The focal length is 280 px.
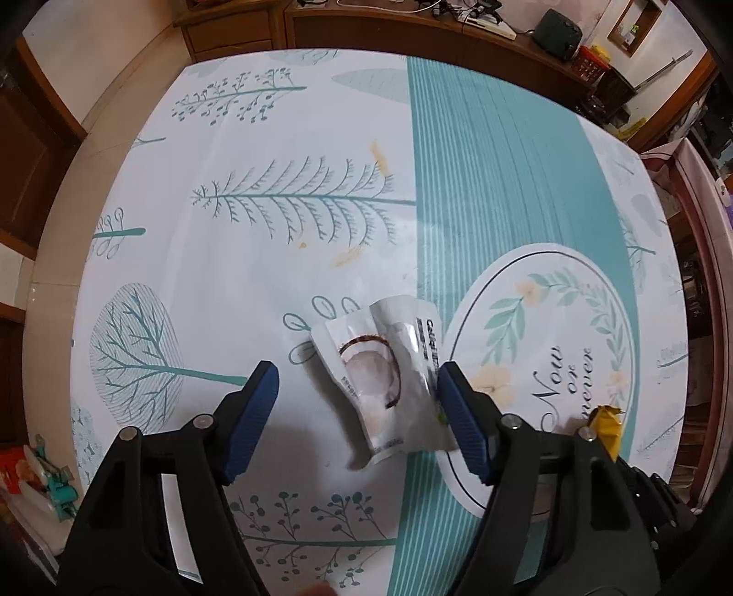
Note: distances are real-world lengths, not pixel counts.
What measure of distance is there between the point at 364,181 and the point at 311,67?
0.533 ft

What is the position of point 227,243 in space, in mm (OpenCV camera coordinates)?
(-79, -27, 154)

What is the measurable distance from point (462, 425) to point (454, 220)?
123 mm

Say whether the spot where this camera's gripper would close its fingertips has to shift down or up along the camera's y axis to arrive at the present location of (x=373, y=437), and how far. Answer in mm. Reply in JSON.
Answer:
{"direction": "down", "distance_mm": 35}

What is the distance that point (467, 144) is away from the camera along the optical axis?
0.619 ft

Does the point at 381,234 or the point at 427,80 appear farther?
the point at 427,80

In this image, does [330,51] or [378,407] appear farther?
[330,51]

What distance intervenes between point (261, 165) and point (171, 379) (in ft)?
0.488

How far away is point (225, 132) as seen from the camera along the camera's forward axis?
0.181m

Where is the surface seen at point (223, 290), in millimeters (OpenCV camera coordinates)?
(-77, 1, 147)

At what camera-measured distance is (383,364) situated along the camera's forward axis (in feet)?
0.425

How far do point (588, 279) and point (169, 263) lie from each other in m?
0.297

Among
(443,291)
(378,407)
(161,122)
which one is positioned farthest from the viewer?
(161,122)

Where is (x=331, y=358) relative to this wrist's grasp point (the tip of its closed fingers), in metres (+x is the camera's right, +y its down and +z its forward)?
(-0.013, -0.002, -0.002)

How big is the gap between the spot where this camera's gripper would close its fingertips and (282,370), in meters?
0.041

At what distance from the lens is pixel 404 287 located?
15.3 cm

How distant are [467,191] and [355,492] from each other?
0.197m

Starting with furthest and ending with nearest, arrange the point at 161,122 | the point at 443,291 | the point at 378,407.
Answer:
the point at 161,122 > the point at 443,291 > the point at 378,407

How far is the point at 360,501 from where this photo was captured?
119 millimetres

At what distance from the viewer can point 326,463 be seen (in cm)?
12.5

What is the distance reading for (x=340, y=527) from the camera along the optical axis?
0.114 metres

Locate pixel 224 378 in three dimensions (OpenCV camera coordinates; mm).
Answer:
(-73, 48, 134)

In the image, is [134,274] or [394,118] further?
[394,118]

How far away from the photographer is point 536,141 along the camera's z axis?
20.1cm

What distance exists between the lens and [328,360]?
128 mm

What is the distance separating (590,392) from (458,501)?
0.122m

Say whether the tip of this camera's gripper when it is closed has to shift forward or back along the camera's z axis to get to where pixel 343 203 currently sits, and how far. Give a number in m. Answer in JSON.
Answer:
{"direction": "forward", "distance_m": 0.035}
